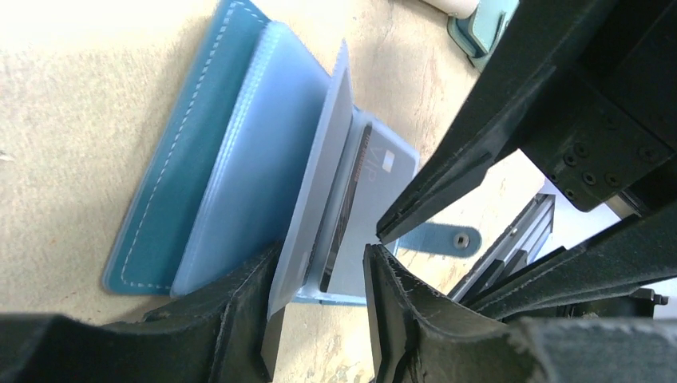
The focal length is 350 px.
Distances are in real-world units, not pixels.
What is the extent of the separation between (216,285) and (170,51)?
7.8 centimetres

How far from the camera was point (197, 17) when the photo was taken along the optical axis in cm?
11.9

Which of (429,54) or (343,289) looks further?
(429,54)

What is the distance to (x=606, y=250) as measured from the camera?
0.095 m

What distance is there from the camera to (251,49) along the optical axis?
4.78 inches

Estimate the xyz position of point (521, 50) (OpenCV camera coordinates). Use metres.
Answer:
(0.054, -0.043, 0.104)

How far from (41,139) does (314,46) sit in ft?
0.362

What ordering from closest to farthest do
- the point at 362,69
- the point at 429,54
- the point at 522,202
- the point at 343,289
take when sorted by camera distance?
the point at 343,289, the point at 362,69, the point at 429,54, the point at 522,202

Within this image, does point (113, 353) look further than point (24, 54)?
No

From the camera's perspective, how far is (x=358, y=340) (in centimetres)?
21.6

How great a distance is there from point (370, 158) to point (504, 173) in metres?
0.296

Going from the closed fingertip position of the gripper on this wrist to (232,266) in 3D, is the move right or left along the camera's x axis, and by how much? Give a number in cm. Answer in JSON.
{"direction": "left", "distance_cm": 3.1}

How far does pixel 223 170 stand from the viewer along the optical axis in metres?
0.111

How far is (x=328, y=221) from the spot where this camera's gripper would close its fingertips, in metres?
0.013

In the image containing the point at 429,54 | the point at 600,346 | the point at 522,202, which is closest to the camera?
the point at 600,346

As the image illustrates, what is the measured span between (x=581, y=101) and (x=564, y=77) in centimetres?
1.3

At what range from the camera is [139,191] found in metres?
0.109

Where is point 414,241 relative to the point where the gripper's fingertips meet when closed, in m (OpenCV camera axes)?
(0.043, 0.000, 0.025)

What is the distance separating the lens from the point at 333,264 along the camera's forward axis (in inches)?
6.13

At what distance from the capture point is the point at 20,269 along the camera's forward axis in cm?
9.2

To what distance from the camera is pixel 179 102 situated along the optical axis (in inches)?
4.39

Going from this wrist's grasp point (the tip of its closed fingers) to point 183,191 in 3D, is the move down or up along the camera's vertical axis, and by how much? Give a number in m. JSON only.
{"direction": "up", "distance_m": 0.025}

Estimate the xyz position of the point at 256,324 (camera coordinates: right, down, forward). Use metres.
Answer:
(-0.028, 0.042, 0.111)

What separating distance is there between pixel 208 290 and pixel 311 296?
0.072 meters

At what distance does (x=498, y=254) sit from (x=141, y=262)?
40.9cm

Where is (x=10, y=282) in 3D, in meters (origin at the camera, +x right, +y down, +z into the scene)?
(-0.088, 0.024, 0.091)
